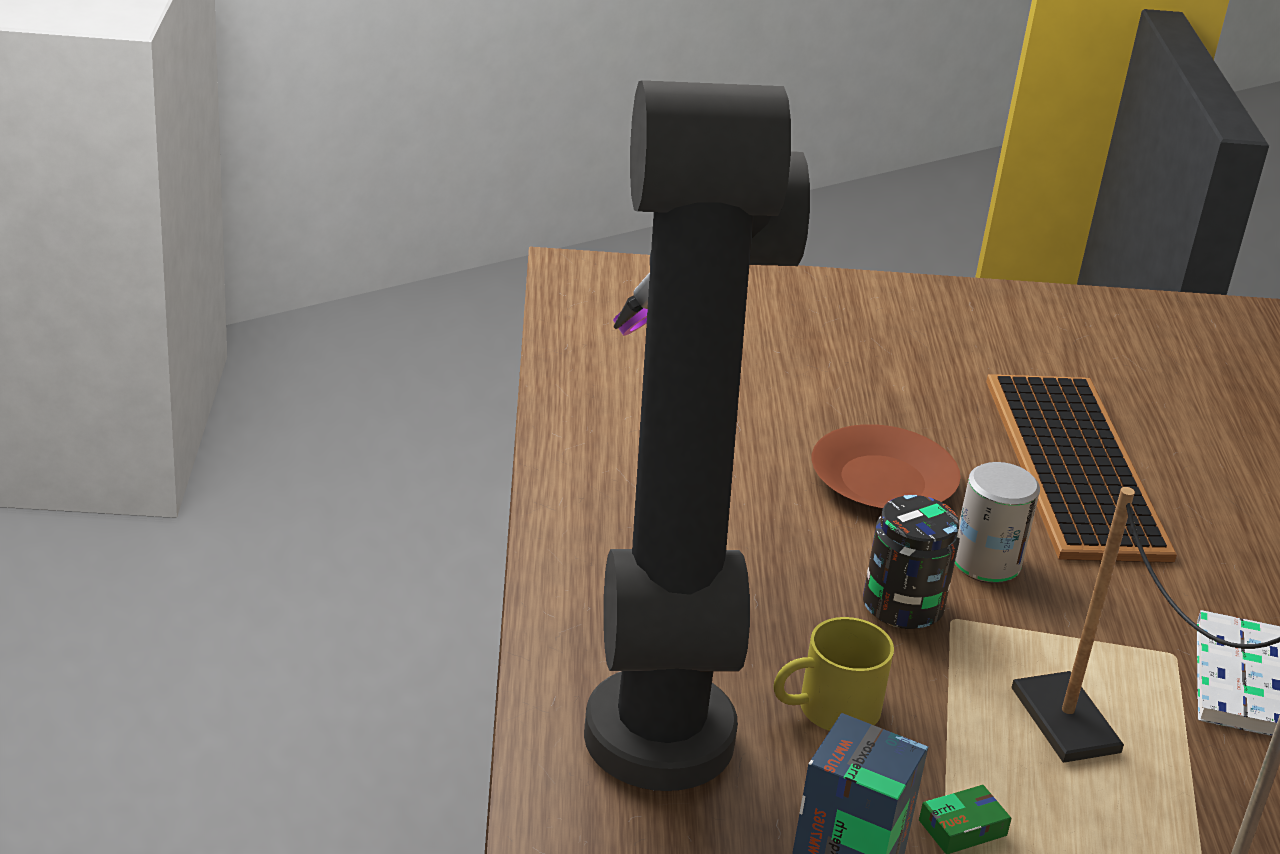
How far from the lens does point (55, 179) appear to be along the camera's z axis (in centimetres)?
319.6

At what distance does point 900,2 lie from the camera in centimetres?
477.3

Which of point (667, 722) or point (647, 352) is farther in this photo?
point (667, 722)

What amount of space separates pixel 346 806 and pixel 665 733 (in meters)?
1.359

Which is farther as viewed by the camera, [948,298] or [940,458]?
[948,298]

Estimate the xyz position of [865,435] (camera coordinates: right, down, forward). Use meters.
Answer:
(0.260, 0.010, 2.266)

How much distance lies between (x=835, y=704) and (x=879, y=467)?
456mm

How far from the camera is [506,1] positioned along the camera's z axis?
4130 mm

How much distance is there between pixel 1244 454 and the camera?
233.2 centimetres

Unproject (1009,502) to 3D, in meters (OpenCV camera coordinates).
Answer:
(0.379, 0.077, 2.016)

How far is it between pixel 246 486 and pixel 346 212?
764 mm

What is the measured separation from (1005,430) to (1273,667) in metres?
0.476

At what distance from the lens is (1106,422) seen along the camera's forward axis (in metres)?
2.333

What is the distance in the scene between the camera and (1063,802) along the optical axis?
5.925 feet

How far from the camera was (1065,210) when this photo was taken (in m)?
3.592

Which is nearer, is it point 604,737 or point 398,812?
point 604,737

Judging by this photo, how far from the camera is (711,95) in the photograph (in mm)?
1566
